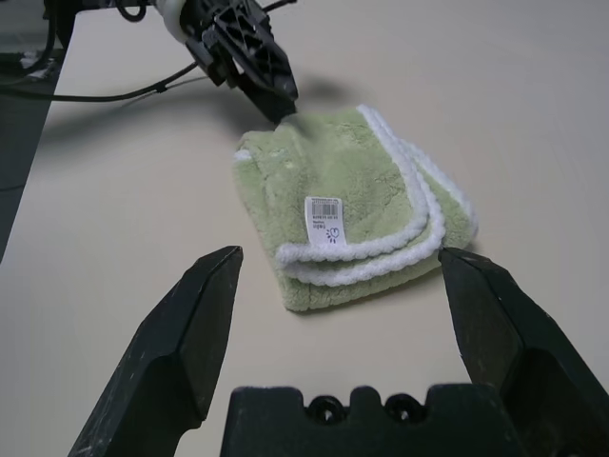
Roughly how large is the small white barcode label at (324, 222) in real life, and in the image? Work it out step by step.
True span: about 3.0 cm
Edge pixels: (322, 197), (327, 244)
Span in pixels = sqrt((327 - 322)^2 + (244 - 197)^2) = 47 px
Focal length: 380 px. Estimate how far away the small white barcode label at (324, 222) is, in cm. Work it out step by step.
Depth = focal length * true span / span in pixels = 380 * 3.0 / 47 = 24.3 cm
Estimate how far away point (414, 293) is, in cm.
23.8
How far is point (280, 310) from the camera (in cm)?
22.8
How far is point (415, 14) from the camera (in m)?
0.561
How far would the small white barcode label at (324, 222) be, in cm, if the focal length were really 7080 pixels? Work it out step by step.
Depth = focal length * true span / span in pixels = 7080 * 3.0 / 47 = 451.9 cm
